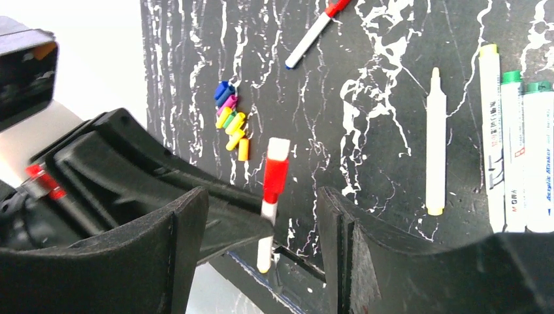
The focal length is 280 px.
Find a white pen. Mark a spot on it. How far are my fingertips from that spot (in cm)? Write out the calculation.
Where the fingertips would meet: at (261, 192), depth: about 14.9 cm
White pen: at (435, 157), depth: about 21.7 cm
Forward = object depth - fingertip depth = 21.7 - 14.9 = 6.8 cm
Right of the fingertips: about 13.0 cm
Down from the fingertips: about -1.9 cm
Straight-line distance = sqrt(forward^2 + right^2 + down^2) = sqrt(6.8^2 + 13.0^2 + (-1.9)^2) = 14.8 cm
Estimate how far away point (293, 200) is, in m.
0.350
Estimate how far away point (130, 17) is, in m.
0.640
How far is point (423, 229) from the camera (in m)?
0.236
